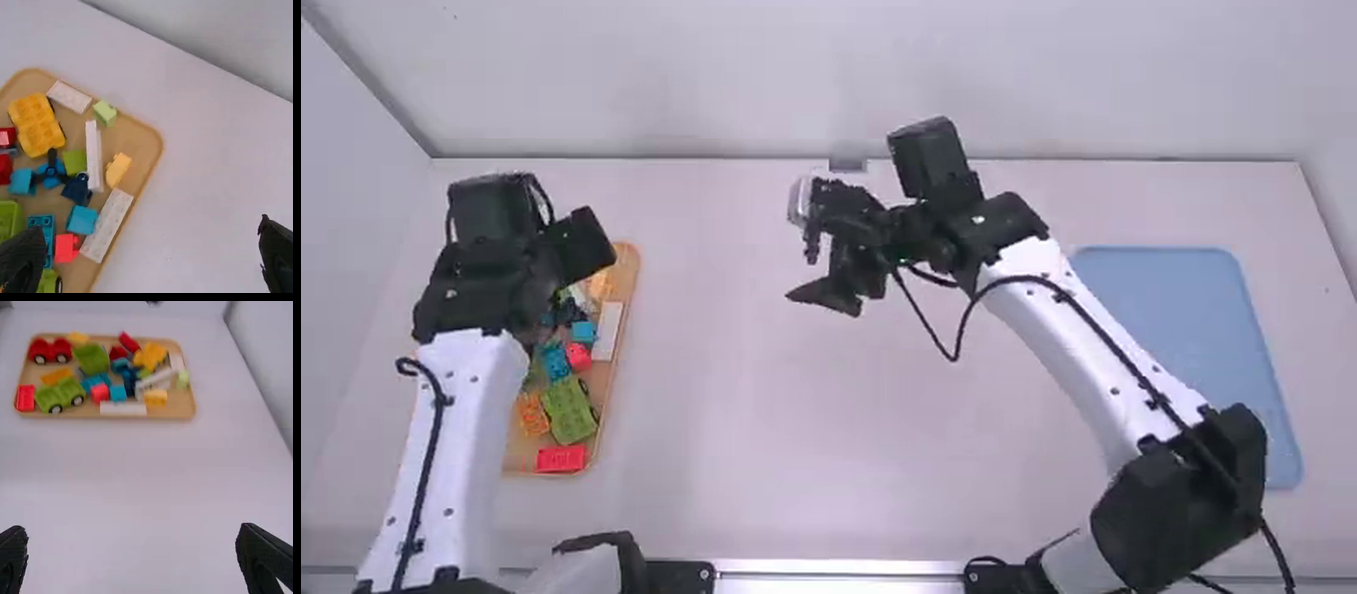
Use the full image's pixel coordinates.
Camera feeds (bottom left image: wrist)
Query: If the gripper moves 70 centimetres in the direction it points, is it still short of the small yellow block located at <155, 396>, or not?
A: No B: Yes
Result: A: No
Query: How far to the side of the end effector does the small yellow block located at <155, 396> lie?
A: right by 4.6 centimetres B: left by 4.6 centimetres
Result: A: right by 4.6 centimetres
